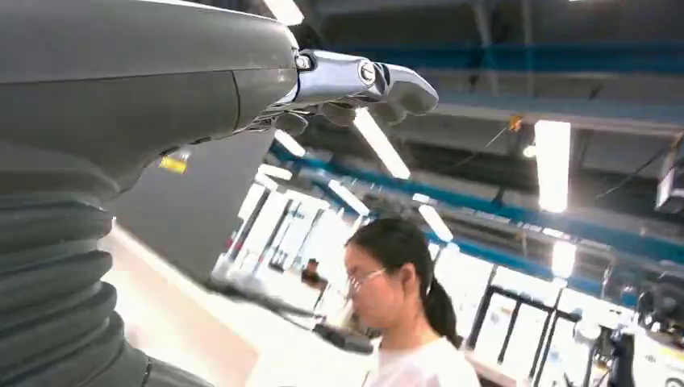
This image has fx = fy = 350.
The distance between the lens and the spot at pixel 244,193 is 19 in.
